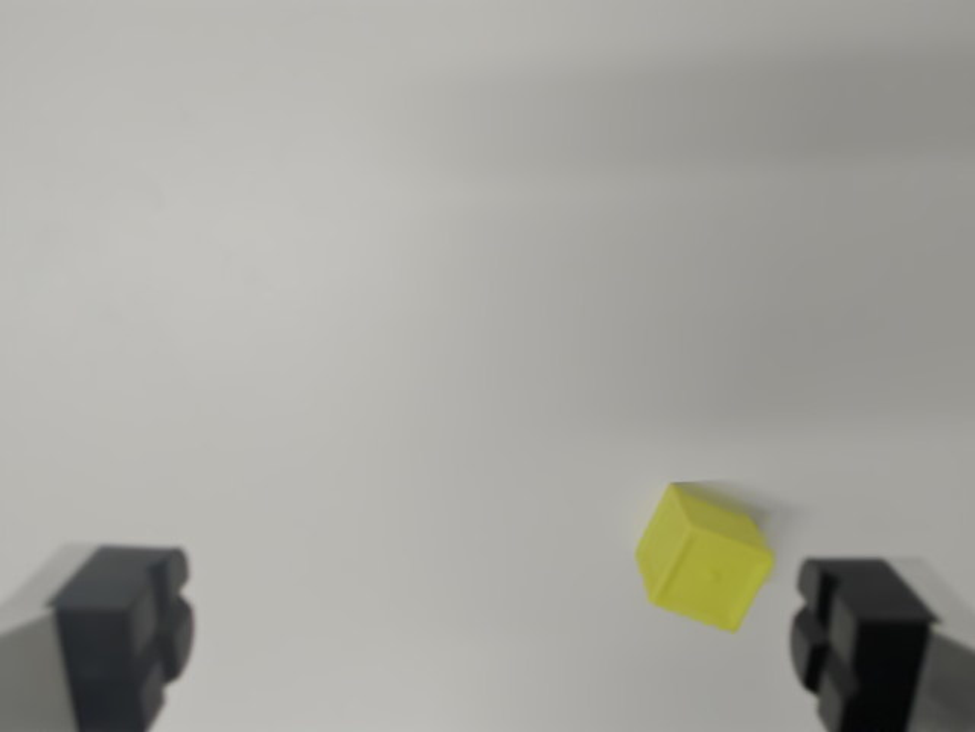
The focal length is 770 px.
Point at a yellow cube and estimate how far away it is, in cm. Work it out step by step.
Pixel: (706, 560)
Edges: (645, 534), (759, 586)
Size in the image = √((759 − 645)² + (586 − 534)²) = 125 px
Physical size ≈ 7.1 cm
Depth = focal length × physical size ÷ size in the image = 770 × 7.1 ÷ 125 = 43.7 cm
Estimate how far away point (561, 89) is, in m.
0.417
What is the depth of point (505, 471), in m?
0.479
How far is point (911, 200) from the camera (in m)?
0.431
